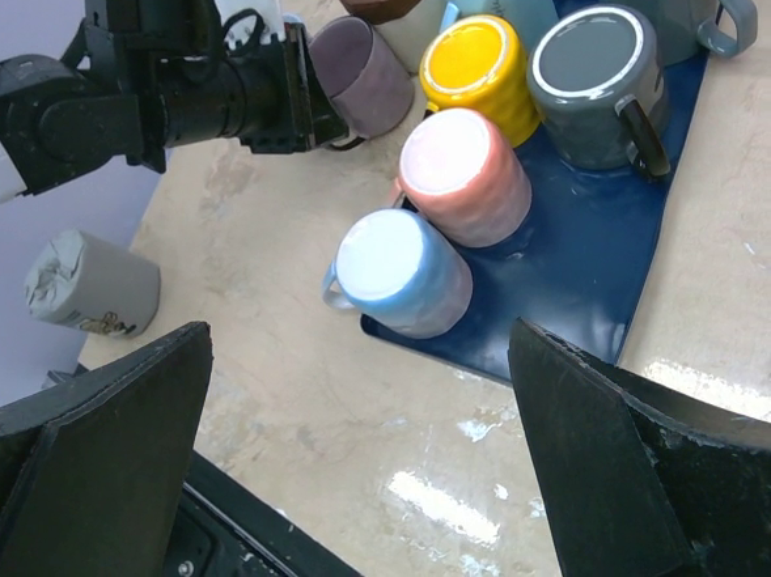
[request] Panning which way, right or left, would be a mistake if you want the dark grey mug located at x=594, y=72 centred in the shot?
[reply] left
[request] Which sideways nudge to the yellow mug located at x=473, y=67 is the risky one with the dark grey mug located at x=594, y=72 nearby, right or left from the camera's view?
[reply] right
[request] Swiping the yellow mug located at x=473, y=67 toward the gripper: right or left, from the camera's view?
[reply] left
